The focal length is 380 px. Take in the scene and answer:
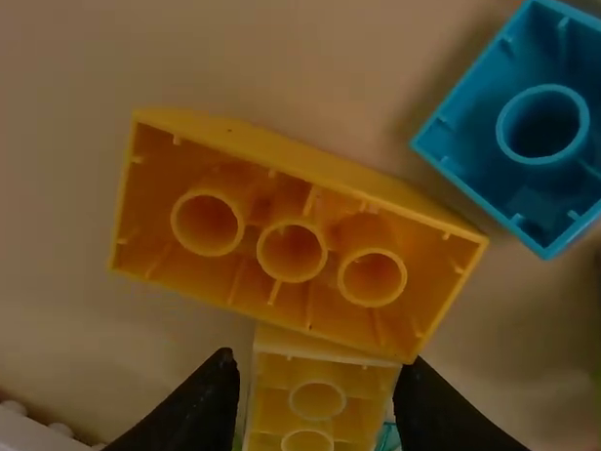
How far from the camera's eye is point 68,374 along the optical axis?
119 millimetres

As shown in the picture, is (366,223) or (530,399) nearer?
(366,223)

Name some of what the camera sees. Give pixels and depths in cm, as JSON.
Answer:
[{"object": "long yellow block", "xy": [284, 157], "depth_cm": 6.7}, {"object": "small yellow block", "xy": [270, 423], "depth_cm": 8.9}, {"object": "teal block", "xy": [478, 110], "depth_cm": 7.1}]

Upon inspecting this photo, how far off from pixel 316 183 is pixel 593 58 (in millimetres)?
51

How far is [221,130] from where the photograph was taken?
2.76 inches

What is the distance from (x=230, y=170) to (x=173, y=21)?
0.031 metres

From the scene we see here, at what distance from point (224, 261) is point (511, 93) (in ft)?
0.209

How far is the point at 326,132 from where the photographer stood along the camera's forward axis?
0.083m

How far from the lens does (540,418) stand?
118 millimetres

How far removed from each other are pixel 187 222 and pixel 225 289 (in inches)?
0.61

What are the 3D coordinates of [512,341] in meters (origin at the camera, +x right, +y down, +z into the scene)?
(0.060, 0.033, 0.105)

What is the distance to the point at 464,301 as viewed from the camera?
10.0 centimetres

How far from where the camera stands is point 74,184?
9.1 centimetres

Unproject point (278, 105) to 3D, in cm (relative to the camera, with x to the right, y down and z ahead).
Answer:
(-0.5, -2.5, 8.1)

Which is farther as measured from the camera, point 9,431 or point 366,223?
point 9,431

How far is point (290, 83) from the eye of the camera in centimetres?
7.9

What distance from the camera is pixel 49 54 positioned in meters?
0.079

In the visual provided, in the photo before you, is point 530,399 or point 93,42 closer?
point 93,42
